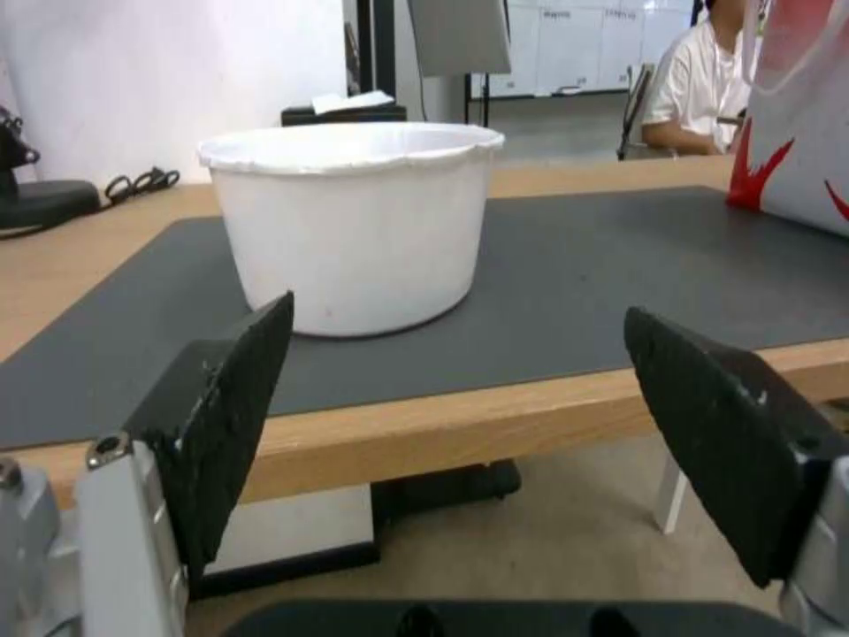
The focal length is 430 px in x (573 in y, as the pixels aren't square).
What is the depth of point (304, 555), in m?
1.089
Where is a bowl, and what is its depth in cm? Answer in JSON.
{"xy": [353, 226], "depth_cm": 27.0}
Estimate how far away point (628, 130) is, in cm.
219.0
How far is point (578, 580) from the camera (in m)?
1.080
